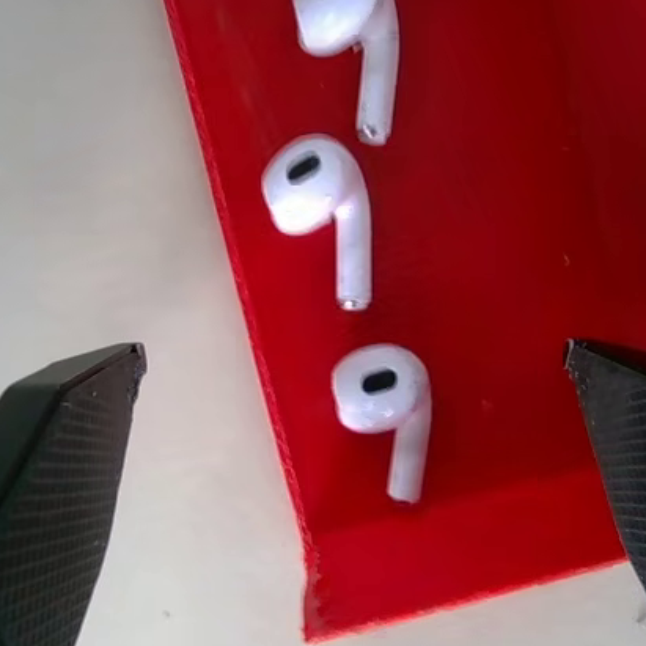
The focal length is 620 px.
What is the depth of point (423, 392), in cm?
13.0
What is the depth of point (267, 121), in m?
0.138
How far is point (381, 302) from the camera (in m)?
0.138
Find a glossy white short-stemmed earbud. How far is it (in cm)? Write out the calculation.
Pixel: (379, 382)
Opposite edges: (341, 423), (429, 423)
Span in the image = 429 - 341 = 88 px
Real span ≈ 1.9 cm
Distance = focal length * real span / span in the image = 620 * 1.9 / 88 = 13.4 cm
